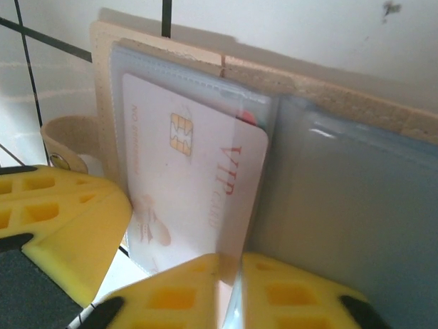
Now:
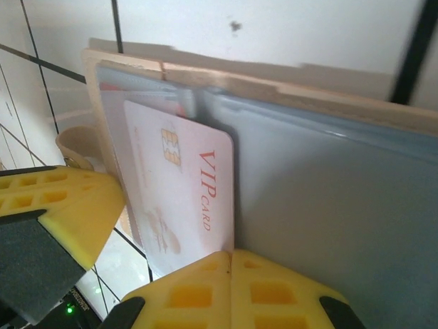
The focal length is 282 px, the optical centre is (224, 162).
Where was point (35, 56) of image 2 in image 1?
[17, 22]
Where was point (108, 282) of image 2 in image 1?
hidden
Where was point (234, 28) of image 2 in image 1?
[387, 11]
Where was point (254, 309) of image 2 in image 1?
on the gripper
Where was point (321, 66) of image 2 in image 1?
out of view
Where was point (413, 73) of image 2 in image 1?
out of view
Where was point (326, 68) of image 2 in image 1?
out of view
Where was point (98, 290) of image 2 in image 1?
hidden
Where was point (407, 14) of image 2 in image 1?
out of view
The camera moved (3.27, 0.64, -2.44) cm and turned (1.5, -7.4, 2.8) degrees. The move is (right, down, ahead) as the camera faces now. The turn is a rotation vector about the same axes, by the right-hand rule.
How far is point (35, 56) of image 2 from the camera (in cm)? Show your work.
In image 1: (17, 22)
Lens distortion: small
Without the rotation = (17, 22) rotated by (-1.5, 7.4, -2.8) degrees = (65, 50)
Shift in x = 65 - 35 = 30 px
Pixels from centre = 65 - 224 = -159 px
Depth = (focal length * move right - pixels from centre * move ahead) / shift = (282 * 3.27 - (-159) * (-2.44)) / 30 = (922.14 - 387.96) / 30 = 534.18 / 30 = 17.8 cm
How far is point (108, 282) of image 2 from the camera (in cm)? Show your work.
In image 1: hidden, so can't triangulate
Depth by eye: about 25.6 cm
